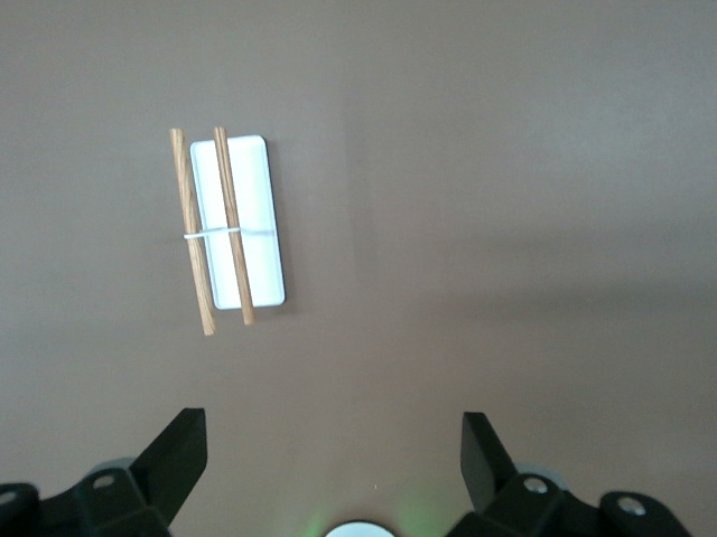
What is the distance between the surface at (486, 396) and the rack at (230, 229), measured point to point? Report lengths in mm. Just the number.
441
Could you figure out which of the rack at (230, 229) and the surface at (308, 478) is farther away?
surface at (308, 478)
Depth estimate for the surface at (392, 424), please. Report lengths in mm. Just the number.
671
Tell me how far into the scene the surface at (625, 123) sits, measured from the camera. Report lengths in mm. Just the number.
571
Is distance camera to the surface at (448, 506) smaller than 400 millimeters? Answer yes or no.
No.
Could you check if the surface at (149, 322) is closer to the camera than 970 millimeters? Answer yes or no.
Yes.
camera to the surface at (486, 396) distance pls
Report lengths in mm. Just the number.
654
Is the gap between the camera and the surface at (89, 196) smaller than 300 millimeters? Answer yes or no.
No.
